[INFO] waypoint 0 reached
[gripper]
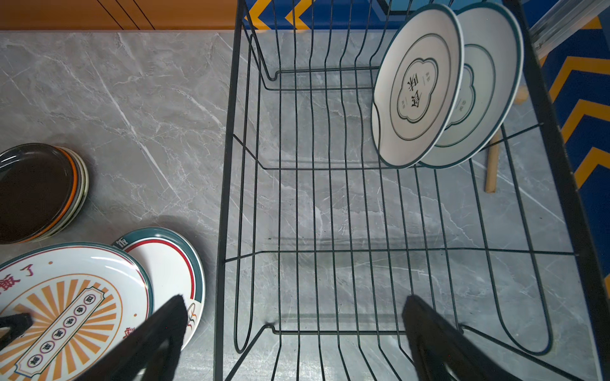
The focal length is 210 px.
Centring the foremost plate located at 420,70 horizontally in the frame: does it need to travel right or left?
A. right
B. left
B. left
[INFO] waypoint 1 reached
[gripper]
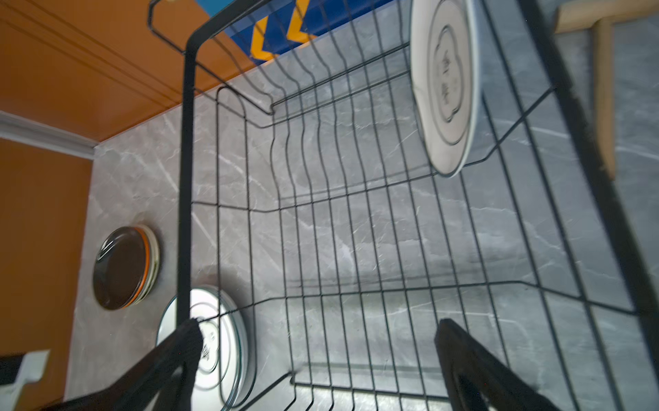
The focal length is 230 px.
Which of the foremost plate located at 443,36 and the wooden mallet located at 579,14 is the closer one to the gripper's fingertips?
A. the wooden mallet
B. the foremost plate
B. the foremost plate
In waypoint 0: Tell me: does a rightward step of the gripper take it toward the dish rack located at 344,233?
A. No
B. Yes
B. Yes
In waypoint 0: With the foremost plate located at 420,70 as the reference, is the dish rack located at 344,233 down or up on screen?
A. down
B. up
A. down
